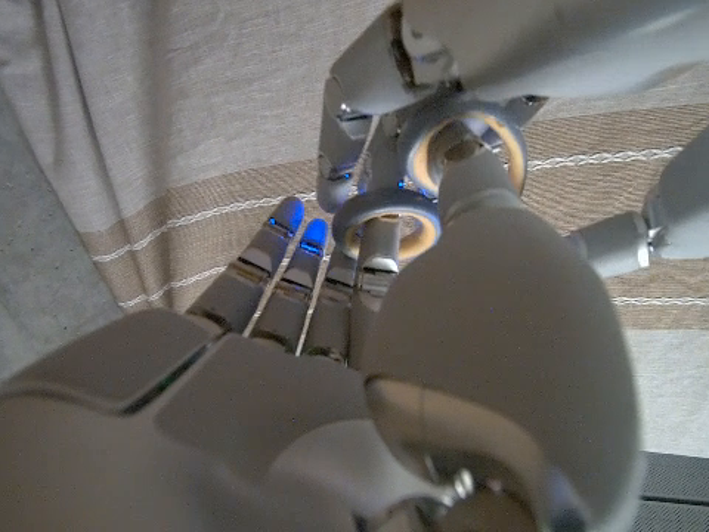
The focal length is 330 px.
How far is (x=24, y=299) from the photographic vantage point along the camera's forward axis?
2.007ft

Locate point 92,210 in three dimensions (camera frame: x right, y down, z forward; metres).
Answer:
(-0.393, -0.076, 0.522)

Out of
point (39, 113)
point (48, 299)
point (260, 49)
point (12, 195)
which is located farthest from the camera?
point (48, 299)

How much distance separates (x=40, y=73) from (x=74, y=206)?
163 mm

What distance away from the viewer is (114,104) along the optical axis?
0.46m

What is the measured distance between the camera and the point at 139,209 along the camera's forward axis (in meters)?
0.51

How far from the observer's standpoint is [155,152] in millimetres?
476

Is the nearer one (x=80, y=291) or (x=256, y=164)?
(x=256, y=164)

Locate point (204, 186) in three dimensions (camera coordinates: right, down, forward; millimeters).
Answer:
(-210, -102, 481)

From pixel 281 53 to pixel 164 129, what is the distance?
18.7 cm

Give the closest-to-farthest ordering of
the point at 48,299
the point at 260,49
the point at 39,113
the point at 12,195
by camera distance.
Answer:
the point at 260,49 < the point at 39,113 < the point at 12,195 < the point at 48,299

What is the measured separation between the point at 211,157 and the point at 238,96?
0.08 metres

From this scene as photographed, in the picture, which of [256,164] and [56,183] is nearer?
[256,164]

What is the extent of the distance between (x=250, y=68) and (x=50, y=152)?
32.4 centimetres

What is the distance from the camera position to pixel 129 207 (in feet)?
1.67

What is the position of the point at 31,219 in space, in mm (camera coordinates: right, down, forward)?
(-509, -67, 553)

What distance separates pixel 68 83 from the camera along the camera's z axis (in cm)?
46.3

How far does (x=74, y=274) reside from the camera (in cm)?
58.5

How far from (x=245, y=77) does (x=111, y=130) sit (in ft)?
0.68

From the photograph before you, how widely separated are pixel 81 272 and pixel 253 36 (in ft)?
1.51

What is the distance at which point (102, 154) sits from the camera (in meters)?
0.49

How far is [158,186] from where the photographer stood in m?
0.49
